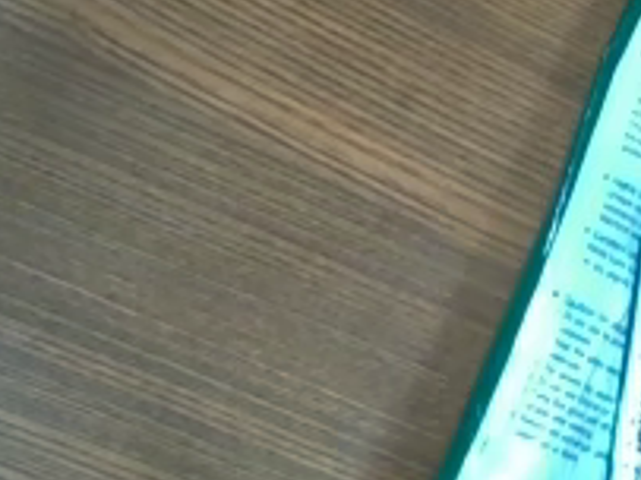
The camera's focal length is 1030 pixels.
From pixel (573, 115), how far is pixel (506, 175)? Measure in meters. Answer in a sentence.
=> In the real scene, pixel (573, 115) and pixel (506, 175) are separated by 0.025 meters, point to point.
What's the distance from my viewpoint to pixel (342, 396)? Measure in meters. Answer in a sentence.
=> Pixel (342, 396) appears at a camera distance of 0.275 meters.
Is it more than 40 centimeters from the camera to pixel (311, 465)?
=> nope
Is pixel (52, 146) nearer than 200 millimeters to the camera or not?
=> nope
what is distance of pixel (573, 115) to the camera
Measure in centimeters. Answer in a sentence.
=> The z-distance from the camera to pixel (573, 115) is 28.4 centimeters.
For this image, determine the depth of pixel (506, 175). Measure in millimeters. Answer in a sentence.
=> The camera sees pixel (506, 175) at a depth of 281 millimeters.
